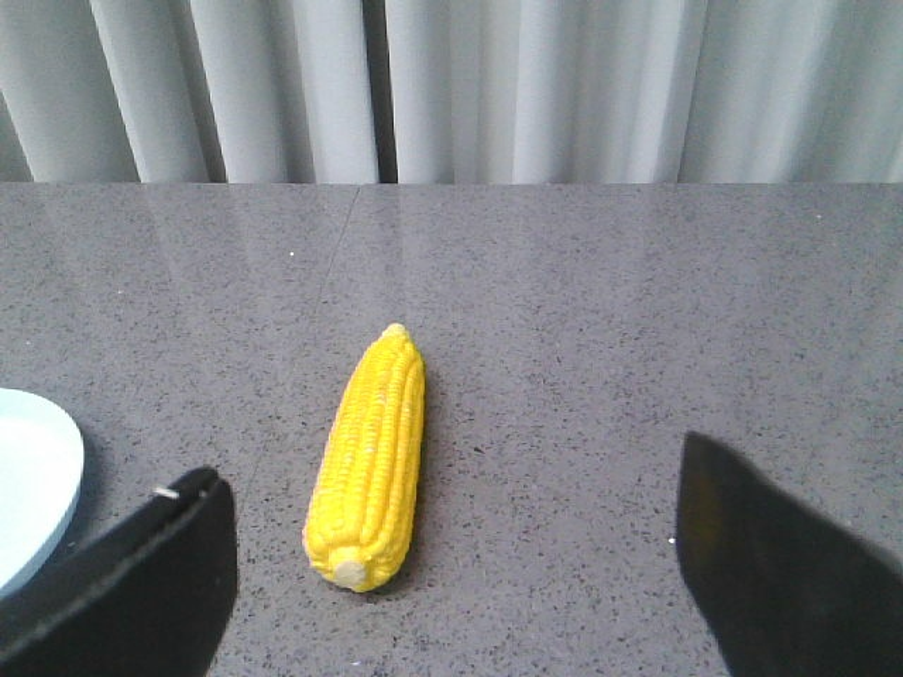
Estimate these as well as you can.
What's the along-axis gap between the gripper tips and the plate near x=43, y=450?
The plate near x=43, y=450 is 23.8 cm ahead.

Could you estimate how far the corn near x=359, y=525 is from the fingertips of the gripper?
I'd put it at 19.7 cm.

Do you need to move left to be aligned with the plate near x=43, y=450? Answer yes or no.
Yes

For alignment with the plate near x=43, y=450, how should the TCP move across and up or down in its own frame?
Move the gripper 22.8 cm to the left and 13.1 cm down.

